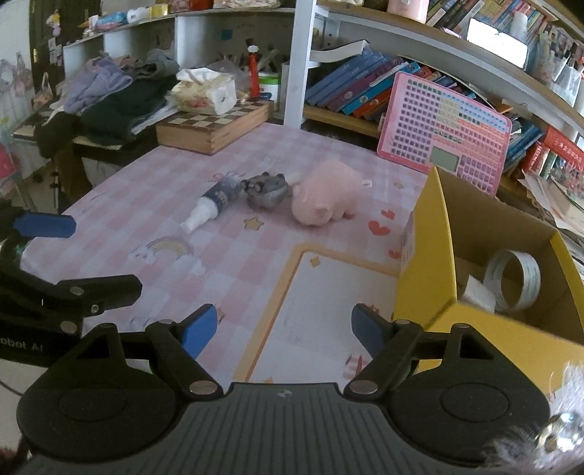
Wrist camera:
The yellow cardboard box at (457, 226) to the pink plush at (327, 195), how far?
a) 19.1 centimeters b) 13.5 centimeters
a) 19.1 centimeters
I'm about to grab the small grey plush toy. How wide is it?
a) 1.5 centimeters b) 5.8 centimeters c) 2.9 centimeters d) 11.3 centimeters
b) 5.8 centimeters
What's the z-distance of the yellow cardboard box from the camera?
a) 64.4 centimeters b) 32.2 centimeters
b) 32.2 centimeters
